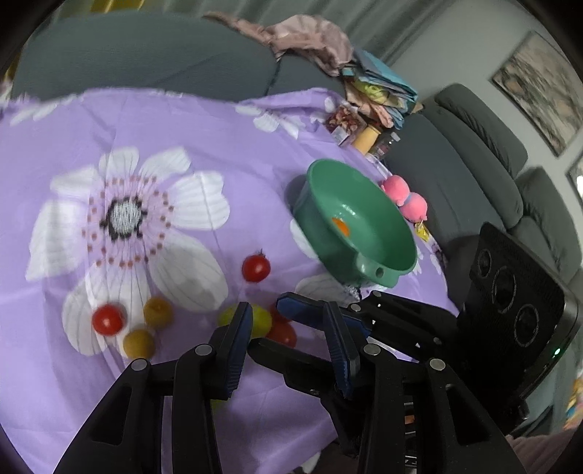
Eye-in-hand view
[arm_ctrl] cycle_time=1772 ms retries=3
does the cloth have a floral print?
yes, big white flowers
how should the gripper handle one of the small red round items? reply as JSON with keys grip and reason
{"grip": "light force, close slowly", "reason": "it looks soft and could get squashed"}
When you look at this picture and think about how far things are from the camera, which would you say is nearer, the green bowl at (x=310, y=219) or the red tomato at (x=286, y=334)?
the red tomato
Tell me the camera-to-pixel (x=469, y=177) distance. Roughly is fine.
about 671mm
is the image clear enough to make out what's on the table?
Yes, the tabletop is well lit and easy to make out.
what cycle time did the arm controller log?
The logged cycle time was 1772 ms.
